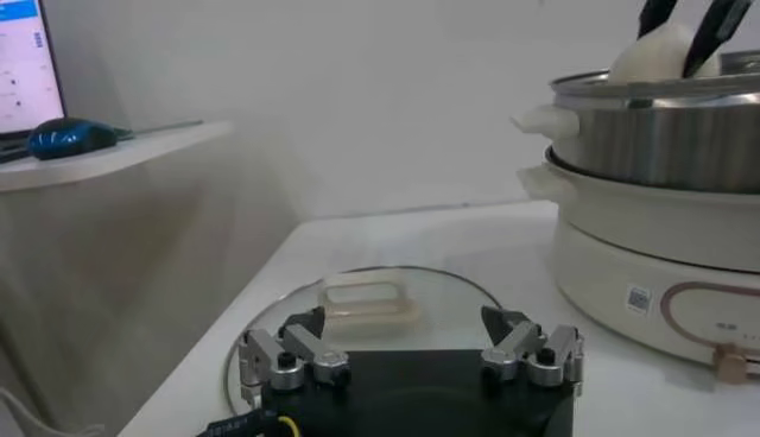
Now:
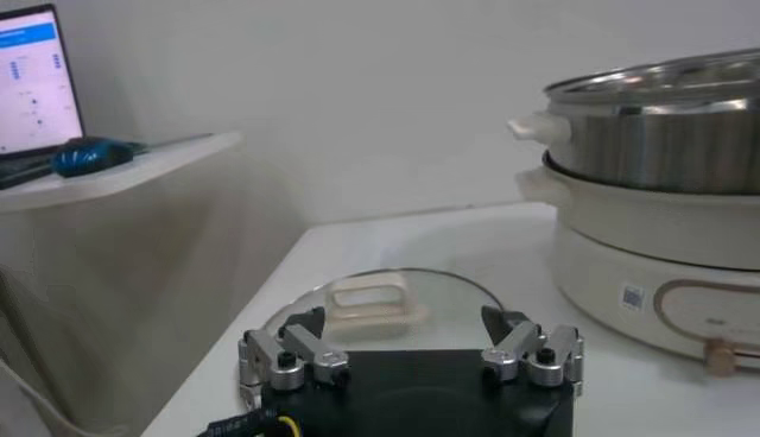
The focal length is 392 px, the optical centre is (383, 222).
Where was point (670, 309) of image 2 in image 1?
[678, 312]
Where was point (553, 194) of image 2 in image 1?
[558, 191]
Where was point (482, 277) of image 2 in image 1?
[479, 276]
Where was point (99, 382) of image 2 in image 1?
[78, 377]
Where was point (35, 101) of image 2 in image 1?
[14, 82]
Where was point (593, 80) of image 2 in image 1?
[598, 76]
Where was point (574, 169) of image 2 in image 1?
[579, 165]
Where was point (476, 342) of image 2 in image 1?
[476, 342]
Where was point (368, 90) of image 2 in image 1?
[365, 82]
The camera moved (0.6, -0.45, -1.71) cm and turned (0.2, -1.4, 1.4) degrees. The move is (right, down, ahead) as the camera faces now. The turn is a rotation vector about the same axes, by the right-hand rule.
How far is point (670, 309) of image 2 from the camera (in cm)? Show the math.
In image 1: (678, 312)
Lens distortion: small
Corrected for the turn = (678, 312) rotated by (-0.2, 1.4, -1.4) degrees = (696, 308)
Disparity in x = 696 − 670 = 26 px
Pixels from centre = 696 − 383 = 313 px
Depth = (focal length × move right − pixels from centre × move ahead) ÷ disparity = (392 × 0.6 − 313 × (-1.71)) ÷ 26 = (235.2 − (-535.23)) ÷ 26 = 770.43 ÷ 26 = 29.6 cm
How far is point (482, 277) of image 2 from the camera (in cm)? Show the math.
In image 1: (479, 276)
Lens distortion: small
Corrected for the turn = (479, 276) rotated by (-0.2, 1.4, -1.4) degrees = (491, 275)
Disparity in x = 491 − 482 = 9 px, too small to triangulate
Depth by eye ≈ 49.9 cm
